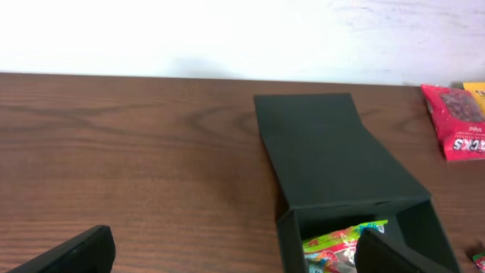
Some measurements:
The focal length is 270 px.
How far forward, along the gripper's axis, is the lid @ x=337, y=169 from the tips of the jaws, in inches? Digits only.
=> 10.4
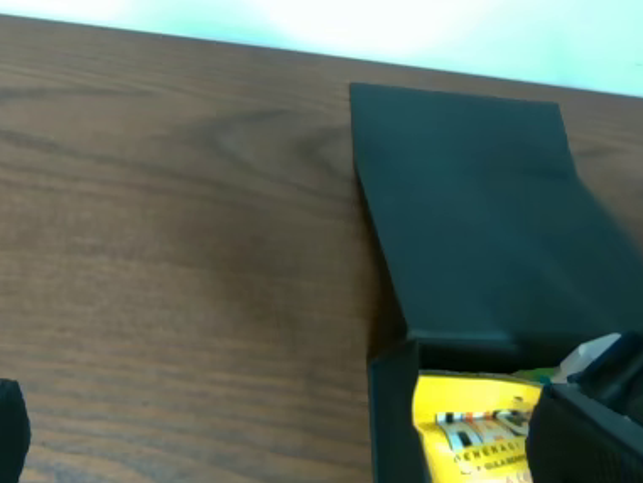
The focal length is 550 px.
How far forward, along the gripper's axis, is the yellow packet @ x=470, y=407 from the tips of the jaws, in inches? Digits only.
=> 5.9
